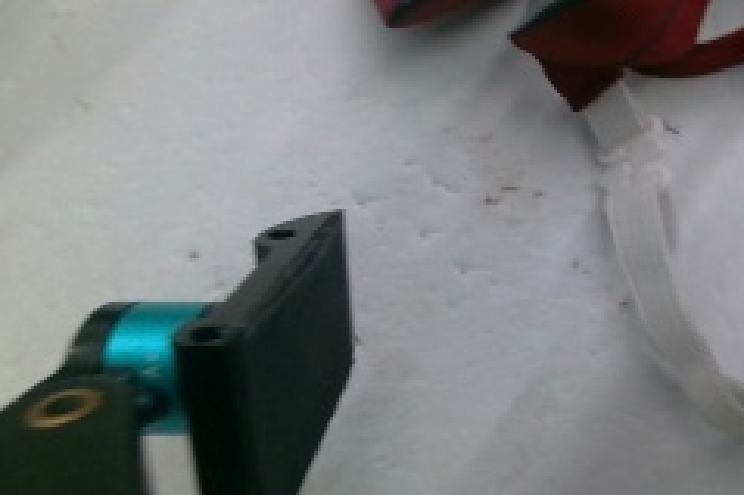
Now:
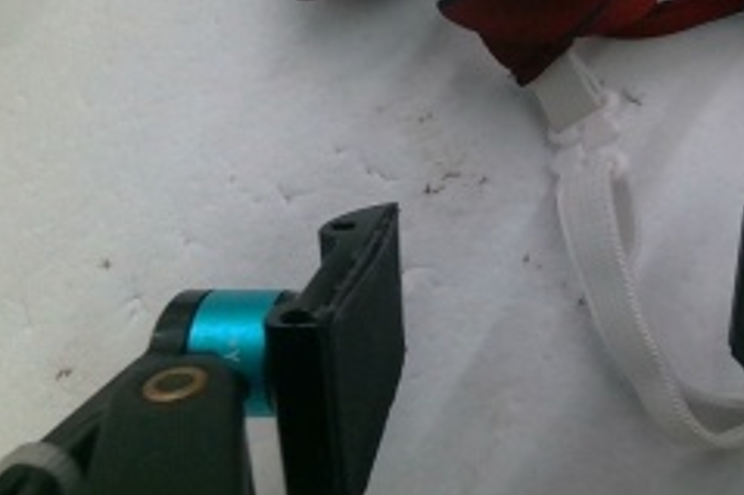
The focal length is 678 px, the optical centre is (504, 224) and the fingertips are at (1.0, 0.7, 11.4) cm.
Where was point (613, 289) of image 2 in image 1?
[662, 290]
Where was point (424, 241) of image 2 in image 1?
[483, 245]
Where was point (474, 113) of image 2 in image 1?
[531, 135]
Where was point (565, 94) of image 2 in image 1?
[614, 119]
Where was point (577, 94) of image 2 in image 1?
[626, 119]
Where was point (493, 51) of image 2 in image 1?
[552, 79]
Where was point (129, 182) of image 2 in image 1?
[219, 184]
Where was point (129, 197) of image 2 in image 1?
[218, 197]
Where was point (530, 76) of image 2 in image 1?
[582, 103]
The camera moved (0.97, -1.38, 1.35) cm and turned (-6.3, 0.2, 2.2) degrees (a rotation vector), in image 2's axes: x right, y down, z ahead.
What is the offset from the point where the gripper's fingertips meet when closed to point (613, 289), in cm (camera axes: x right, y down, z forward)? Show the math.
Same point in image 1: (662, 290)
Lens distortion: small
With the camera's turn undone = (662, 290) rotated by (6.3, -0.2, -2.2) degrees = (660, 209)
Disparity in y = 209 − 289 = -80 px
Pixels from centre = 209 − 224 = -15 px
Depth = (focal length × move down − pixels from centre × move ahead) / disparity = (678 × (-1.38) − (-15) × 1.35) / (-80) = (-935.64 − (-20.25)) / (-80) = -915.39 / (-80) = 11.4 cm
Right of the camera = (x − centre x) × depth / focal length = (613 − 504) × 11.4 / 678 = 1.8 cm
Down from the camera = (y − centre y) × depth / focal length = (289 − 224) × 11.4 / 678 = 1.1 cm
Offset = (right, down, depth) − fingertips = (1.8, 1.1, 11.4) − (1.0, 0.7, 11.4) = (0.8, 0.4, 0.0) cm
Between the fingers? yes
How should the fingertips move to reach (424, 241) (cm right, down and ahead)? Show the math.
Same point in image 1: (483, 245)
Lens distortion: small
With the camera's turn undone = (483, 245) rotated by (6.3, -0.2, -2.2) degrees = (480, 171)
Disparity in y = 171 − 241 = -70 px
Pixels from centre = 171 − 224 = -53 px
Depth = (focal length × move down − pixels from centre × move ahead) / disparity = (678 × (-1.38) − (-53) × 1.35) / (-70) = (-935.64 − (-71.55)) / (-70) = -864.09 / (-70) = 12.3 cm
Right of the camera = (x − centre x) × depth / focal length = (424 − 504) × 12.3 / 678 = -1.5 cm
Down from the camera = (y − centre y) × depth / focal length = (241 − 224) × 12.3 / 678 = 0.3 cm
Offset = (right, down, depth) − fingertips = (-1.5, 0.3, 12.3) − (1.0, 0.7, 11.4) = (-2.5, -0.4, 0.9) cm
Between the fingers? maybe
